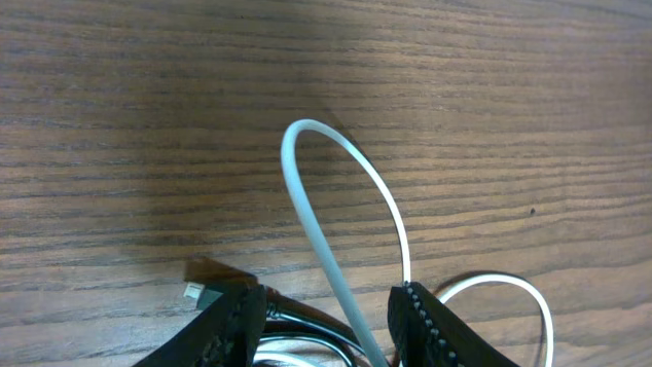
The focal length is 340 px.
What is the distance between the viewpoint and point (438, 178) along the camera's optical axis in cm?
15.8

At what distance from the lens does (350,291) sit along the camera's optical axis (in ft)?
0.47

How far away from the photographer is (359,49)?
0.476ft

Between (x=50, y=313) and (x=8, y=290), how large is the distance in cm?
1.4

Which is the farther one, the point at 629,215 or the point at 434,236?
the point at 629,215

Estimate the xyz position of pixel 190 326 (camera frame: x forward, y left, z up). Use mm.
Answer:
(68, 28, -29)

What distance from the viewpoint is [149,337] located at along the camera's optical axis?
0.12 meters

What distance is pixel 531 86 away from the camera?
0.575ft

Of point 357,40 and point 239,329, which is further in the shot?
point 357,40

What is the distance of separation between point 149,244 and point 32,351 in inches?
1.90

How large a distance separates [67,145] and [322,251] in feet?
0.33

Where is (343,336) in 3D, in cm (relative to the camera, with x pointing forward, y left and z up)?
(14.1, -0.8, -6.5)

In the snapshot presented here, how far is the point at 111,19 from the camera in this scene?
0.383ft

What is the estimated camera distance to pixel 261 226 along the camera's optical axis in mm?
133

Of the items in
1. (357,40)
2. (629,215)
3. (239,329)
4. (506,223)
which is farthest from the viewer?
(629,215)

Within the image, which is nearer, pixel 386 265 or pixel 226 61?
pixel 226 61

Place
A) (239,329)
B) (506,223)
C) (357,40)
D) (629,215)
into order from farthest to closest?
(629,215) → (506,223) → (357,40) → (239,329)

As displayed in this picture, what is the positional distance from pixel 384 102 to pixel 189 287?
11.0 cm

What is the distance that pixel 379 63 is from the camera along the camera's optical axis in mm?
148

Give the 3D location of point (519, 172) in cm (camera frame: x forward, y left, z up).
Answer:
(17.3, -10.2, 0.6)

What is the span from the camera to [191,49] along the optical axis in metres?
0.12

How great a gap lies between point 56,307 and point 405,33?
17.4cm

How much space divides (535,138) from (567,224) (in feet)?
0.17
